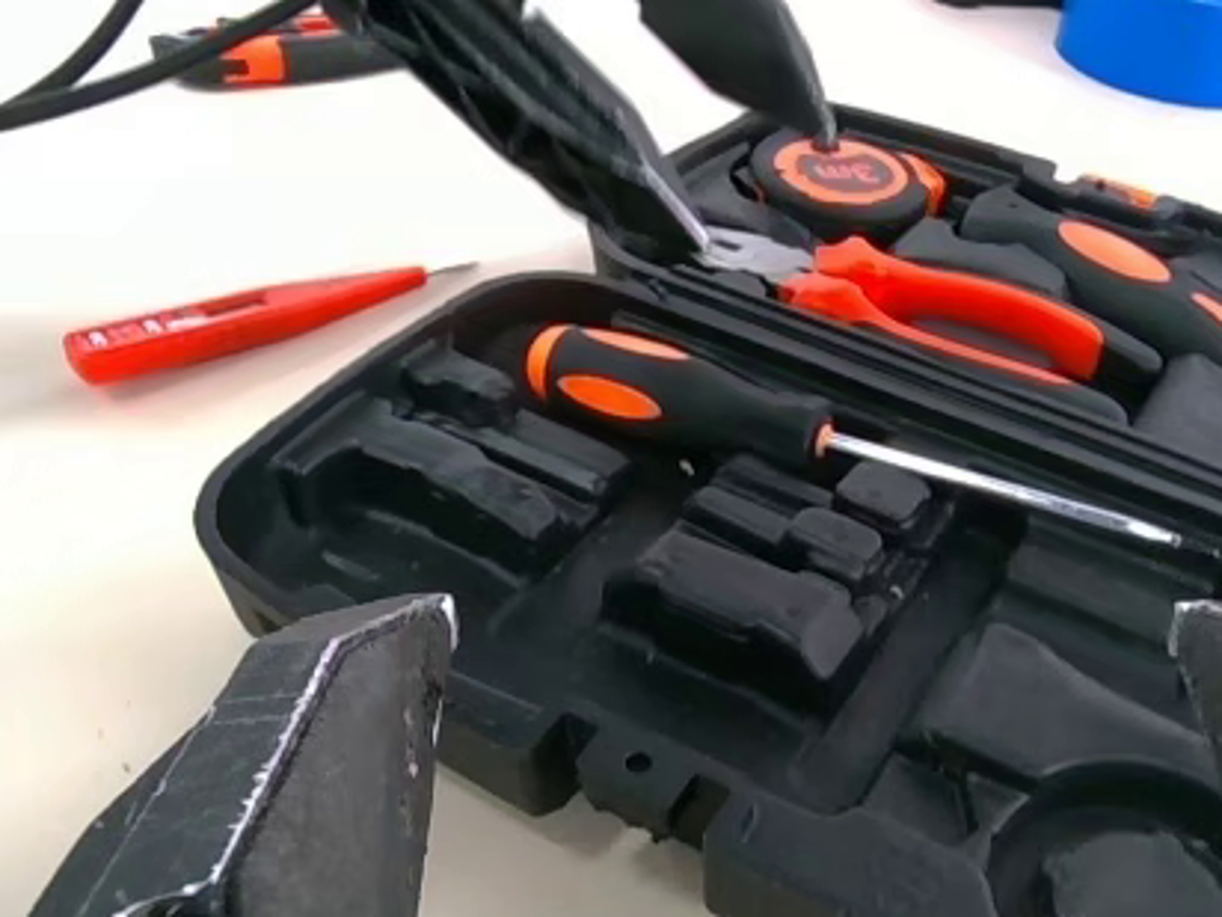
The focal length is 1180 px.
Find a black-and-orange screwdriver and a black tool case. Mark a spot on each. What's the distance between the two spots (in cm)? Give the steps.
Black-and-orange screwdriver: at (639, 384), depth ≈ 29.7 cm
Black tool case: at (882, 687), depth ≈ 24.6 cm
Gap in the image plane ≈ 9.1 cm
Depth gap = 29.7 - 24.6 = 5.1 cm
Straight-line distance = √(gap in the image plane² + depth gap²) = √(9.1² + 5.1²) = 10.4 cm
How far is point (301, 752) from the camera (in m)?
0.067
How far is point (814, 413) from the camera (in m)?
0.288
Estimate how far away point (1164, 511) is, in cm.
27.7
